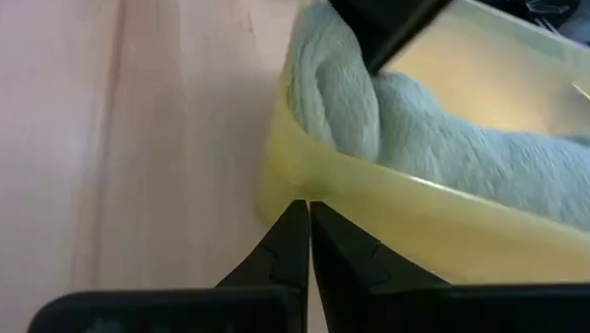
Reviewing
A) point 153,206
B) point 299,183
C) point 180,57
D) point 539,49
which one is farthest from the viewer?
point 539,49

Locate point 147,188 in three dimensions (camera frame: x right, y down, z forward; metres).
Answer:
(-0.062, 0.009, 0.138)

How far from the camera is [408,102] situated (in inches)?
4.77

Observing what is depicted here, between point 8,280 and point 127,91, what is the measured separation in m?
0.091

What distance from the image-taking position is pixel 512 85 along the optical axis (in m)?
0.252

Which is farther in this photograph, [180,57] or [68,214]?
[180,57]

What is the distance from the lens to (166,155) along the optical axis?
14.8cm

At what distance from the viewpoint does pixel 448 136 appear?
127mm

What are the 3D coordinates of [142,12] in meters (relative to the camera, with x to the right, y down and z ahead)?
(-0.089, -0.089, 0.189)

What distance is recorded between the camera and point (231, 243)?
0.448ft

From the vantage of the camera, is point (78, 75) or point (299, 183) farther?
point (78, 75)

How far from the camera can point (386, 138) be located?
118mm

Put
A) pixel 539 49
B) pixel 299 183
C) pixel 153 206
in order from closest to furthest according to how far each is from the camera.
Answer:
pixel 299 183 → pixel 153 206 → pixel 539 49

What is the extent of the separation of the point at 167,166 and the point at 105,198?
28 millimetres

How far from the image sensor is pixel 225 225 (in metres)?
0.140

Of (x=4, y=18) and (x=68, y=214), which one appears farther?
(x=4, y=18)

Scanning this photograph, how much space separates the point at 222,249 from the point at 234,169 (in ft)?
0.124

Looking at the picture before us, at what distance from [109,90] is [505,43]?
10.39 inches

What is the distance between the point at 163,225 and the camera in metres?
0.132

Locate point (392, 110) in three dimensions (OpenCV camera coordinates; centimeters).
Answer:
(3.5, -2.0, 11.9)

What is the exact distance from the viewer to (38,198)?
122 millimetres

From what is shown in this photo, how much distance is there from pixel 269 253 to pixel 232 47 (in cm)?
16.0

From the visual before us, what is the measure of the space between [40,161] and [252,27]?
141 mm
